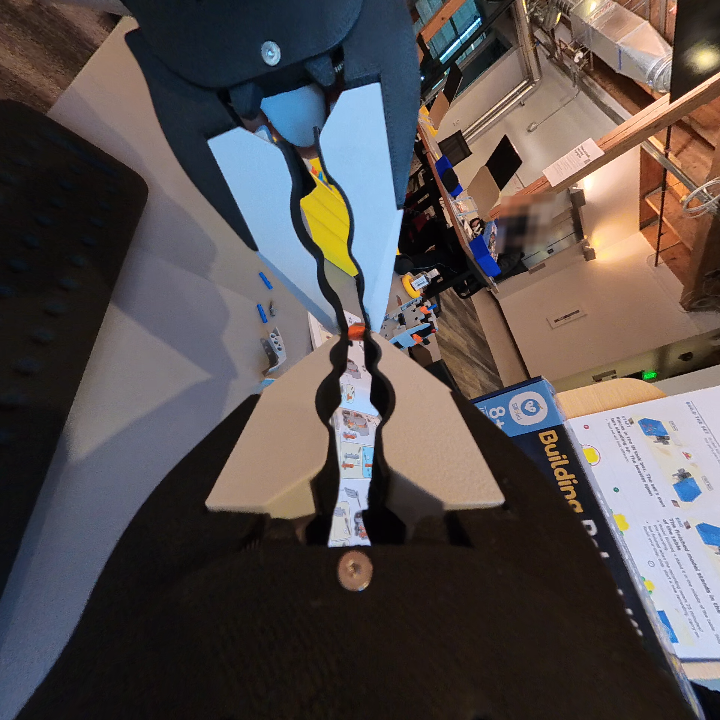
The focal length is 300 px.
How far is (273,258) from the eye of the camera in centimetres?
13.0

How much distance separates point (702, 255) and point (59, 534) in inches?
257.77

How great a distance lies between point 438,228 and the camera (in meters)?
2.620

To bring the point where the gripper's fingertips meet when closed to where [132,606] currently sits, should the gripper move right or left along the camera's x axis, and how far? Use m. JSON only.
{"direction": "left", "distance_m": 0.035}

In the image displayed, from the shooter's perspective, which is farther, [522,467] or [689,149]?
[689,149]

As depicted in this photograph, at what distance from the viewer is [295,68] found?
101mm

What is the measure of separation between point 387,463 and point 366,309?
0.283 feet

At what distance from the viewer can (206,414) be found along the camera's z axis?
266 millimetres

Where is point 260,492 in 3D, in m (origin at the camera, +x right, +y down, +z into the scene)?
(-0.022, 0.029, 0.066)

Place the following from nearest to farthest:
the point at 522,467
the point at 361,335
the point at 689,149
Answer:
the point at 522,467, the point at 361,335, the point at 689,149

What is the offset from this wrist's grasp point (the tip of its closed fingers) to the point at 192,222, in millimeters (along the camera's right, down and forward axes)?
(-186, -141, 187)

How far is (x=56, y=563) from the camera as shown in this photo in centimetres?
16.9

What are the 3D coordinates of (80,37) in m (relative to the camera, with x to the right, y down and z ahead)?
(-1.102, -1.269, 1.189)

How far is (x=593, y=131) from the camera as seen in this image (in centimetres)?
477.6

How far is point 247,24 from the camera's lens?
0.303 ft

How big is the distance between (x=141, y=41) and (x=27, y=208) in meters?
0.192

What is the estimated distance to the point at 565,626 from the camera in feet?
0.144

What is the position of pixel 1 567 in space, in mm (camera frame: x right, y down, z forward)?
(-173, 100, 146)

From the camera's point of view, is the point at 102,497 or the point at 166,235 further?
the point at 166,235

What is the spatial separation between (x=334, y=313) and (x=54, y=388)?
182mm

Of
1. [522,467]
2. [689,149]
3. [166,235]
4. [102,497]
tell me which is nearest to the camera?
[522,467]

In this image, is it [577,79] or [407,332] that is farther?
[577,79]

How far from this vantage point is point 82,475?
0.625 ft

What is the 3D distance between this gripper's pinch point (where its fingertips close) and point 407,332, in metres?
0.360

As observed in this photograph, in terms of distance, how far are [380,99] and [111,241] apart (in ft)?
0.813

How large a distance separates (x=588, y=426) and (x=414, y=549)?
51.4 cm

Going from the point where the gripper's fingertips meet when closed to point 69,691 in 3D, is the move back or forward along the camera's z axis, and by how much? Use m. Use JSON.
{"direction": "back", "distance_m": 0.112}
